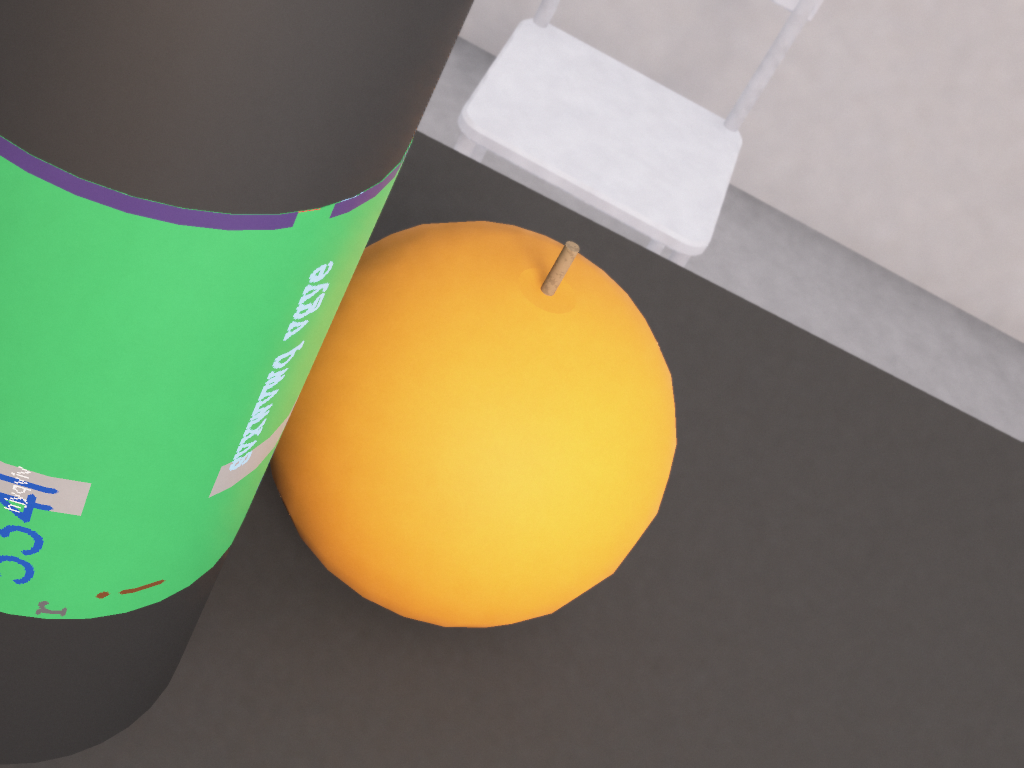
Checking the spot at pixel <781, 1> against the spot at pixel <863, 284>, the farther from the camera turns out to be the spot at pixel <863, 284>.
Out of the spot at pixel <779, 714> and the spot at pixel <210, 331>, closest to the camera is the spot at pixel <210, 331>.
Out of the spot at pixel <983, 437> and the spot at pixel <470, 645>, the one further from the camera is the spot at pixel <983, 437>.
The spot at pixel <1019, 428> lies at roughly 3137 mm from the camera.
Going straight from the spot at pixel <983, 437> to the spot at pixel <470, 645> covers 181 mm.
